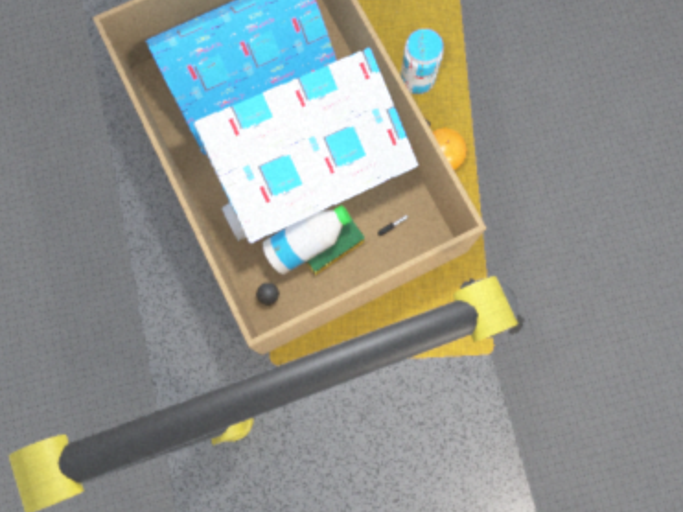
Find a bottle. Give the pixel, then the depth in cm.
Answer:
(304, 238), 111.1 cm

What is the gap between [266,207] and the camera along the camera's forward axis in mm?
1064

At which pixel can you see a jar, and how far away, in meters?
(420, 61), 1.160 meters

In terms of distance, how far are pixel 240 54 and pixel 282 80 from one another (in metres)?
0.086

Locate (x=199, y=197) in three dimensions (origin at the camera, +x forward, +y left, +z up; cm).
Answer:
(123.5, 25.4, 10.4)

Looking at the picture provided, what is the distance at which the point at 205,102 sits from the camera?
1168mm

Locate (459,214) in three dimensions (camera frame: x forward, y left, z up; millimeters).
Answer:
(1122, -192, 68)

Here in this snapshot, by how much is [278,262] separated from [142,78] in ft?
1.514

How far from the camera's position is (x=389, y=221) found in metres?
1.225

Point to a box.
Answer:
(306,144)

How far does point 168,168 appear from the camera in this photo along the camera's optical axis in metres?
1.071

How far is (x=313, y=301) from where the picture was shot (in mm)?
1195

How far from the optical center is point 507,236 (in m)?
2.123

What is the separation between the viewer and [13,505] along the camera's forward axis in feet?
6.422

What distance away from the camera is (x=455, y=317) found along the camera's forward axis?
72.5 centimetres
